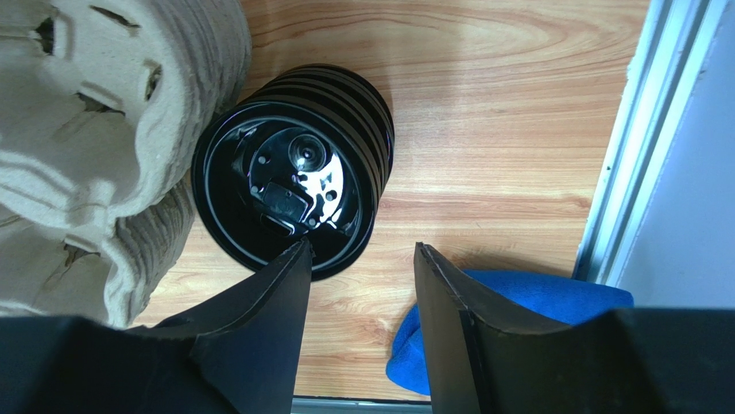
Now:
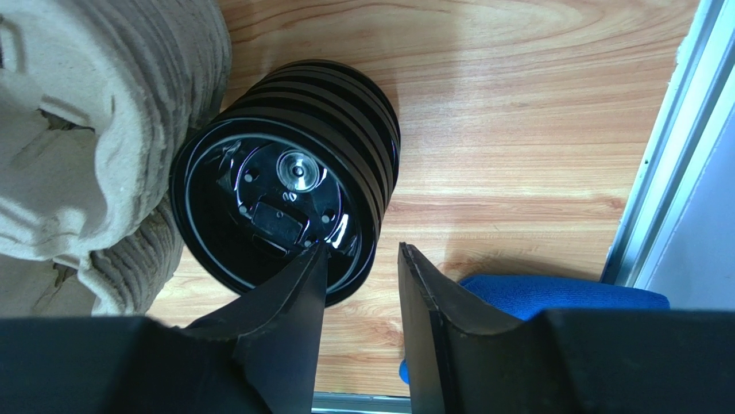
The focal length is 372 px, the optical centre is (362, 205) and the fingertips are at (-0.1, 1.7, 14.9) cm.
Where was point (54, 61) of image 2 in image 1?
[99, 50]
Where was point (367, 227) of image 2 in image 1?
[367, 206]
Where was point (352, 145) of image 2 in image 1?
[357, 132]
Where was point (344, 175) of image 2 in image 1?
[351, 155]
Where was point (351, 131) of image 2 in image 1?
[356, 121]
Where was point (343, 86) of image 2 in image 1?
[348, 85]
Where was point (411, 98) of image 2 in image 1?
[404, 102]
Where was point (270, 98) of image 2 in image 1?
[287, 88]
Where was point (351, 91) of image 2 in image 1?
[355, 89]
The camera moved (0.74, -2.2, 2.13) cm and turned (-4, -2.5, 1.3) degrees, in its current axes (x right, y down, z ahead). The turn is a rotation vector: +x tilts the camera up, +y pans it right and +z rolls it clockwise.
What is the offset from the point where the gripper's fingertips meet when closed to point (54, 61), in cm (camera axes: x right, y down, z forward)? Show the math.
In image 1: (99, 50)
Lens distortion: small
With the camera's turn undone = (99, 50) rotated by (4, 2.5, -1.3) degrees = (111, 30)
Disparity in x = 111 - 54 = 57 px
Pixels from centre = 111 - 362 = -251 px
Depth = (focal length * move right - pixels from centre * move ahead) / disparity = (372 * 0.74 - (-251) * 2.13) / 57 = (275.28 - (-534.63)) / 57 = 809.91 / 57 = 14.2 cm
Right of the camera: about -11.9 cm
Down from the camera: about -5.6 cm
From the fingertips = (right, down, depth) - fingertips = (-11.9, -5.6, 14.2) - (-0.1, 1.7, 14.9) = (-11.8, -7.3, -0.7) cm
If I closed now, would that point be between the fingertips? no
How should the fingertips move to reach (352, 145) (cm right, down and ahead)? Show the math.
In image 1: (357, 132)
Lens distortion: small
With the camera's turn undone = (357, 132) rotated by (4, 2.5, -1.3) degrees = (371, 105)
Disparity in y = 105 - 145 = -40 px
Pixels from centre = 105 - 205 = -100 px
Depth = (focal length * move down - pixels from centre * move ahead) / disparity = (372 * (-2.2) - (-100) * 2.13) / (-40) = (-818.4 - (-213)) / (-40) = -605.4 / (-40) = 15.1 cm
Right of the camera = (x - centre x) * depth / focal length = (352 - 362) * 15.1 / 372 = -0.4 cm
Down from the camera = (y - centre y) * depth / focal length = (145 - 205) * 15.1 / 372 = -2.4 cm
From the fingertips = (right, down, depth) - fingertips = (-0.4, -2.4, 15.1) - (-0.1, 1.7, 14.9) = (-0.3, -4.1, 0.2) cm
If I closed now, would that point be between the fingertips? no
